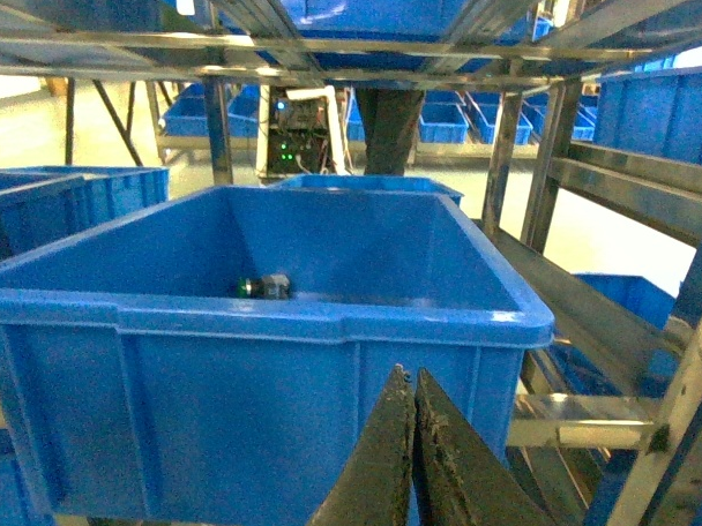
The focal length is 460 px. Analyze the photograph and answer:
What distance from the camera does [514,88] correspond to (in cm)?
91.9

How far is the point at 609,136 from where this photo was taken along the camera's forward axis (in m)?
1.00

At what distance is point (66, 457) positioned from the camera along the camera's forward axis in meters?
0.30

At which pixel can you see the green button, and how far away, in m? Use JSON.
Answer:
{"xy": [262, 286], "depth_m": 0.697}

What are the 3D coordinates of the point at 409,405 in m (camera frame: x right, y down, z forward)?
(0.011, 0.026, 0.084)

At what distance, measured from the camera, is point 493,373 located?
25.8 cm

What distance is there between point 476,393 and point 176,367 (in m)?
0.17

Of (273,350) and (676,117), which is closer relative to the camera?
(273,350)

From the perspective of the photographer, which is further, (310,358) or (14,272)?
(14,272)

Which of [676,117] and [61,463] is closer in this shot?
[61,463]

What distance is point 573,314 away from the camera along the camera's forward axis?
2.292 ft

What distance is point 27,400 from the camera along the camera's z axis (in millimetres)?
280

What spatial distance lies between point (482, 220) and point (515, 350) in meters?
0.88

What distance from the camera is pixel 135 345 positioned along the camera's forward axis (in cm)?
26.2

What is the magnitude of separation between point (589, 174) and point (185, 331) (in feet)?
2.66

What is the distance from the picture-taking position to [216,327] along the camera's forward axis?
9.52 inches

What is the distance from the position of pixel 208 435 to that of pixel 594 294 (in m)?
0.57

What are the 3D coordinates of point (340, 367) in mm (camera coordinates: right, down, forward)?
(-6, 59, 259)
